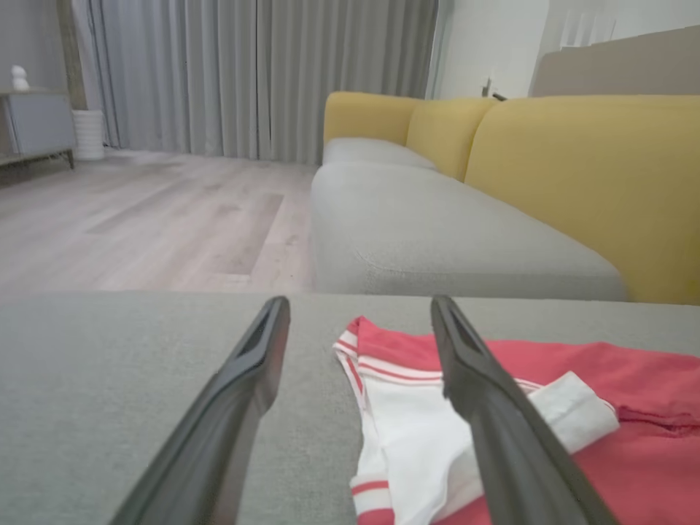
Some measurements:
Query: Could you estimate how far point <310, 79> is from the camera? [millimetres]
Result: approx. 3282 millimetres
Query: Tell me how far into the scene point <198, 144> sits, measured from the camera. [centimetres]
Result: approx. 341.7 centimetres
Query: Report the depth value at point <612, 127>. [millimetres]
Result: approx. 798 millimetres
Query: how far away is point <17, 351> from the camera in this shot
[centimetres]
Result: approx. 27.1 centimetres
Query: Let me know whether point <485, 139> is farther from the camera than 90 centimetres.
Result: yes
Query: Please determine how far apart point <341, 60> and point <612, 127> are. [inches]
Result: approx. 115.7 inches
